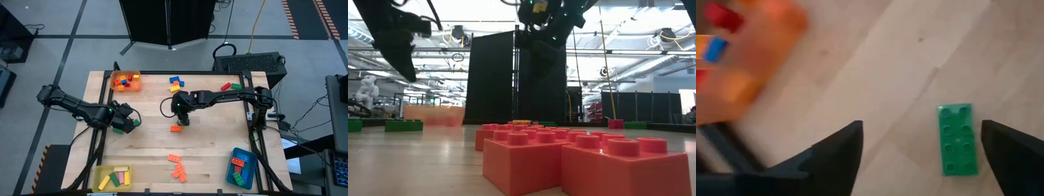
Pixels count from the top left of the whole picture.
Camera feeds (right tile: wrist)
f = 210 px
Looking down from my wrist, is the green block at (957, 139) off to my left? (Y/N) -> N.
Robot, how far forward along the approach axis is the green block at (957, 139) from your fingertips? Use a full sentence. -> Depth-wise, along the approach, the green block at (957, 139) lies in front of the fingers by 6.5 cm.
